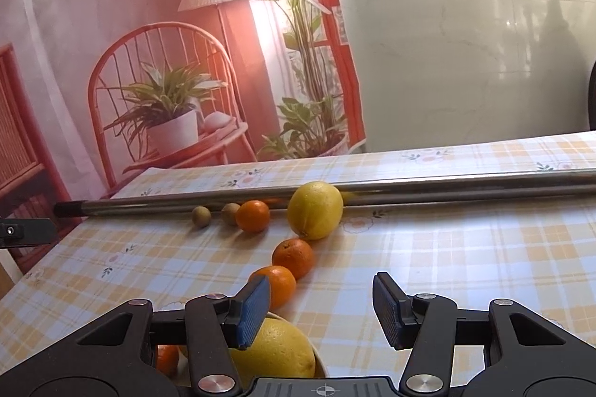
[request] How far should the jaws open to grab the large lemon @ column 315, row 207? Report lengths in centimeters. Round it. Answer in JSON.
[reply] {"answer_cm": 5}
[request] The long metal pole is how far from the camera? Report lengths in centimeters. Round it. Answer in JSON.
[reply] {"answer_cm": 33}
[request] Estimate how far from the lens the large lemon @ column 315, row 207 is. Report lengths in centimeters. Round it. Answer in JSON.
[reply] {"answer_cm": 33}
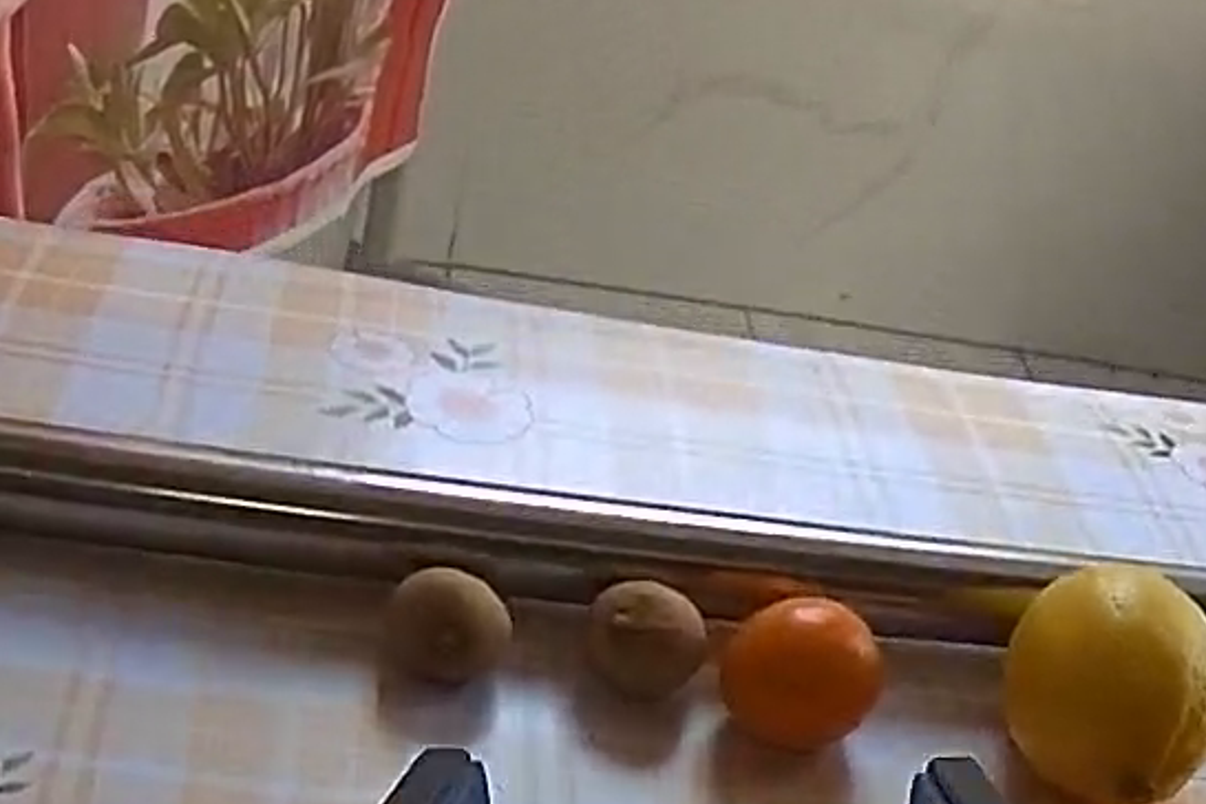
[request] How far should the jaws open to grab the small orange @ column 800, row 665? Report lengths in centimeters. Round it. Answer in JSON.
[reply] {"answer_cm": 4}
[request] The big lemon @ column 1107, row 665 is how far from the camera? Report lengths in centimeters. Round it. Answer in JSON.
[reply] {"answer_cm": 38}
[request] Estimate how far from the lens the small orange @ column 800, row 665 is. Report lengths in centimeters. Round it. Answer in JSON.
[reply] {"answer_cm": 38}
